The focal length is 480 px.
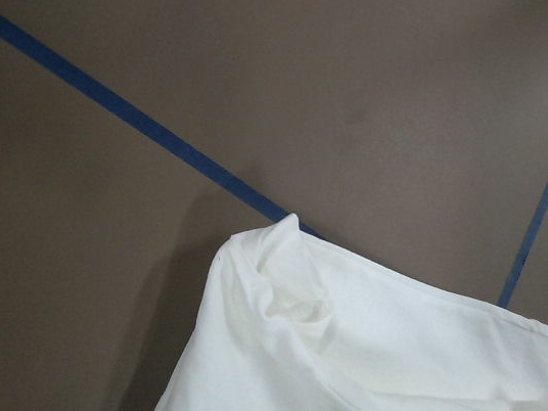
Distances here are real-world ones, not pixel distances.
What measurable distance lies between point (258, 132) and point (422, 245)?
14.0 centimetres

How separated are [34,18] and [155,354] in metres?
0.193

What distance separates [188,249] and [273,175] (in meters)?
0.069

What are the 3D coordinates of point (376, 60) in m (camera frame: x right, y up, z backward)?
(0.071, 0.100, -0.324)

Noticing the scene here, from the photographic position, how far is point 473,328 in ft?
1.091

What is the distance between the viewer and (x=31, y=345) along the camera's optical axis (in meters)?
0.249

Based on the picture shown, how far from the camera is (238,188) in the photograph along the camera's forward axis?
0.290 meters

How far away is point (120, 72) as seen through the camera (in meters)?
0.268

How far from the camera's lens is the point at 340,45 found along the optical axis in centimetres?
31.6

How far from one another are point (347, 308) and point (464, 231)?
0.113 metres

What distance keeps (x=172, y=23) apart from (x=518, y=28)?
272 mm

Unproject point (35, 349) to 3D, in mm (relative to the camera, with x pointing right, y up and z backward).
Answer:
(-123, -74, -250)

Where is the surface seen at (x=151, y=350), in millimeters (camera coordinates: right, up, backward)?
(-68, -81, -270)

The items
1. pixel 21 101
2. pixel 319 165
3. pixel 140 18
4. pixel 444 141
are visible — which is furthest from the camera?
pixel 444 141

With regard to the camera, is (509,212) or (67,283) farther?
(509,212)

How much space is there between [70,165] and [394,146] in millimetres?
205

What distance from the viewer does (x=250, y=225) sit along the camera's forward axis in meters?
0.291

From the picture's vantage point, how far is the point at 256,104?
295 millimetres

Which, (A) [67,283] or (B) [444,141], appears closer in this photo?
(A) [67,283]

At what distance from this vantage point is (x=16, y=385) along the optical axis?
0.809 ft

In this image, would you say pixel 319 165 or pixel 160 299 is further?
pixel 319 165

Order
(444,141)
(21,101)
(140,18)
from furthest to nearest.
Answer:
(444,141) → (140,18) → (21,101)

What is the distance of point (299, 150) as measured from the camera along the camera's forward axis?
0.303 metres
